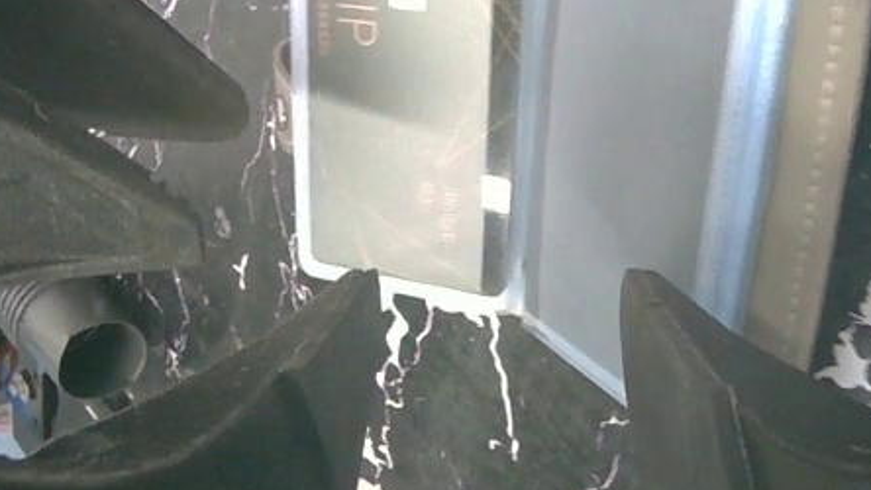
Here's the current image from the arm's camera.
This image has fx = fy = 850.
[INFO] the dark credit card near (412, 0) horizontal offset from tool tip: 2 centimeters to the left
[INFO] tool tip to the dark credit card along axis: 8 centimeters
